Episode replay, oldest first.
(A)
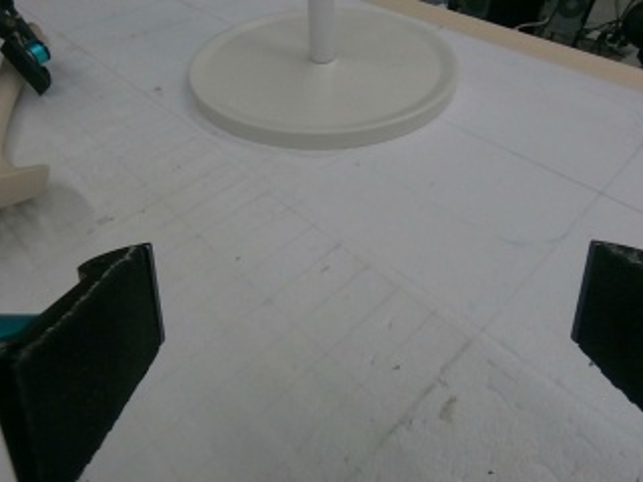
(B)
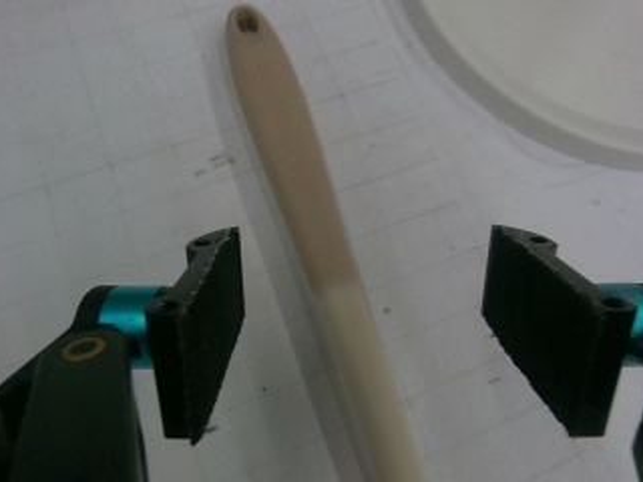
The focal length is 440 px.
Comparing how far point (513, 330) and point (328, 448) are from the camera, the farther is point (328, 448).
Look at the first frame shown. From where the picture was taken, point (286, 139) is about 279 millimetres away.
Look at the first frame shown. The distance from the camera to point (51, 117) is 316 millimetres.
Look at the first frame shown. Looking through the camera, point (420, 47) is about 351 millimetres away.
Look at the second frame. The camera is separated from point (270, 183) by 158 millimetres.
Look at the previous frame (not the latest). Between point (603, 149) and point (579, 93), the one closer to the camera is point (603, 149).
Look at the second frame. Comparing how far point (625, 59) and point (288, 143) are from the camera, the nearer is point (288, 143).
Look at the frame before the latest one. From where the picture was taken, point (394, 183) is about 255 millimetres away.
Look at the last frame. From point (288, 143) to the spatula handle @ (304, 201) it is 23 millimetres.
